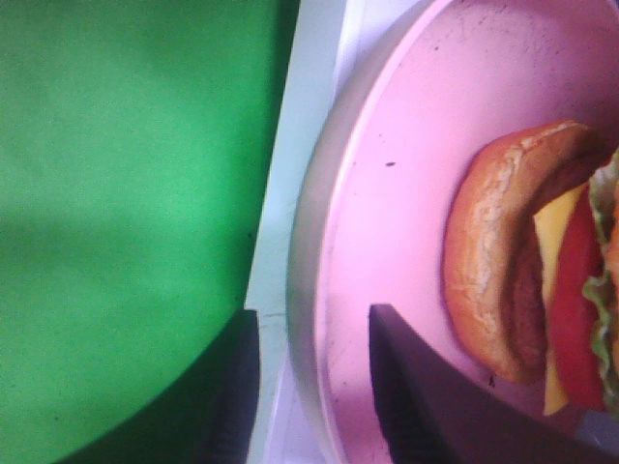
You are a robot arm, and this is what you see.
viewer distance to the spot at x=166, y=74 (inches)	6
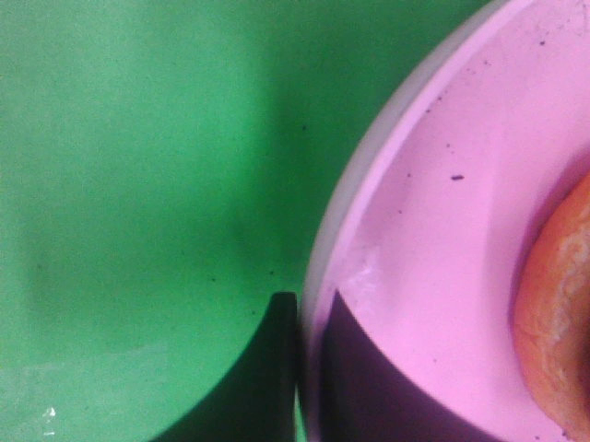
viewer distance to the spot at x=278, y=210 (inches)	6
